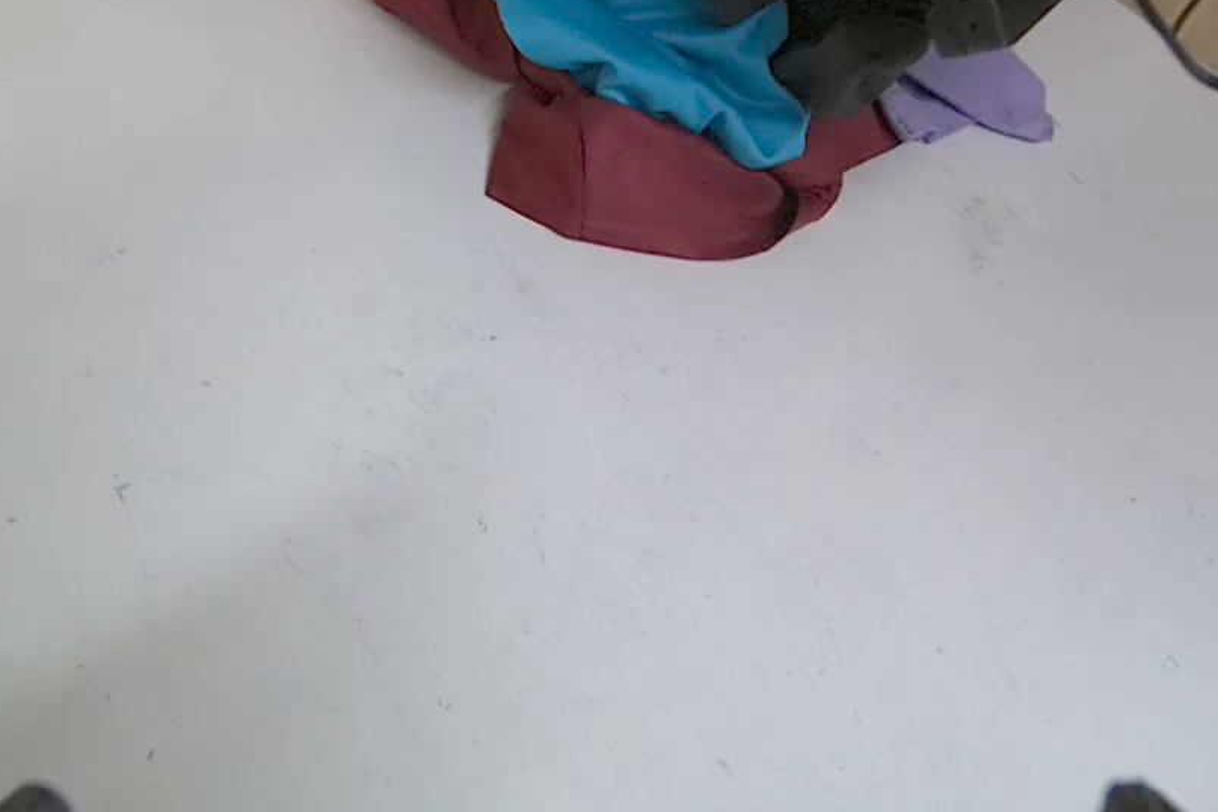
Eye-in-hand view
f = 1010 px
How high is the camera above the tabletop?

28.9 cm

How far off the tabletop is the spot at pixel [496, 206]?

0.0 cm

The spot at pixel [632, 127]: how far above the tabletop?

3.1 cm

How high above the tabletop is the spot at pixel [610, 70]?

4.1 cm

